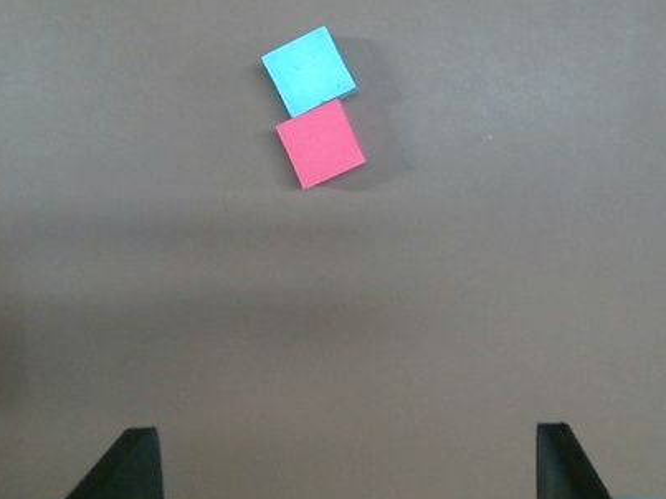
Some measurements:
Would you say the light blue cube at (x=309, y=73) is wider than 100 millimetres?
No.
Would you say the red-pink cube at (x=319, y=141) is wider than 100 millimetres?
No.
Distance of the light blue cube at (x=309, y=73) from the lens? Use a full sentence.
The distance between the camera and the light blue cube at (x=309, y=73) comes out to 543 millimetres.
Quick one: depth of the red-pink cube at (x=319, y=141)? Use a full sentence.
The picture puts the red-pink cube at (x=319, y=141) at a depth of 549 millimetres.
